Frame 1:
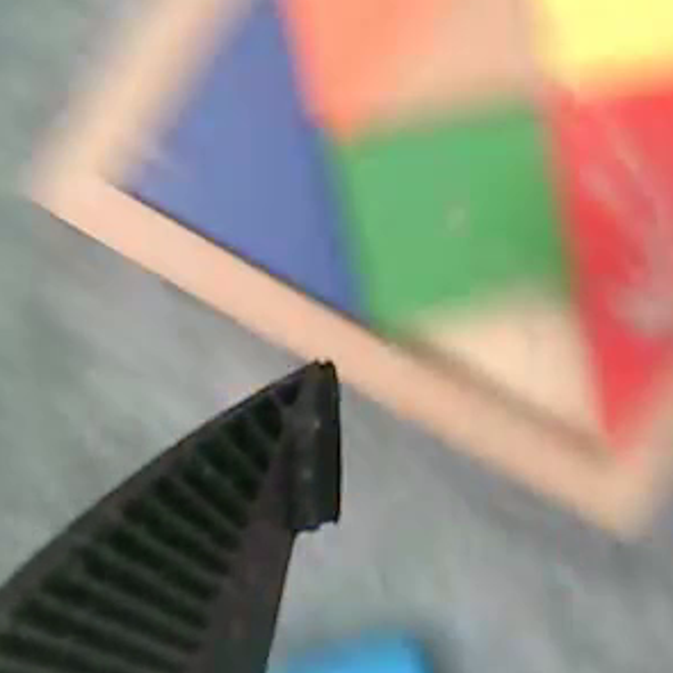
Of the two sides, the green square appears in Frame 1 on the right.
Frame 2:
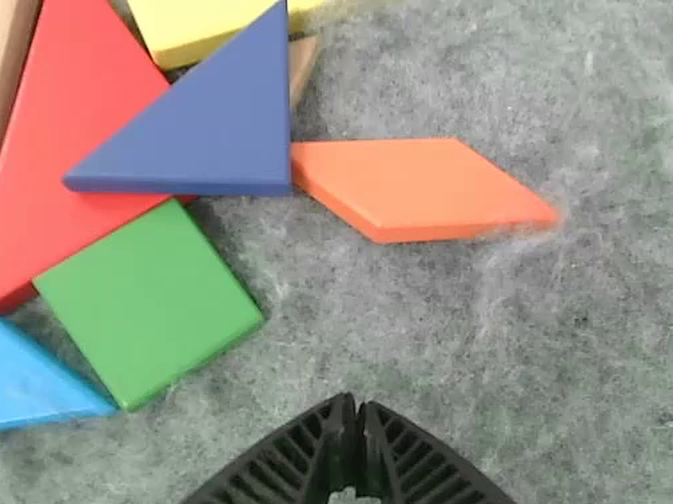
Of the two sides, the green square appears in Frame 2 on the left.
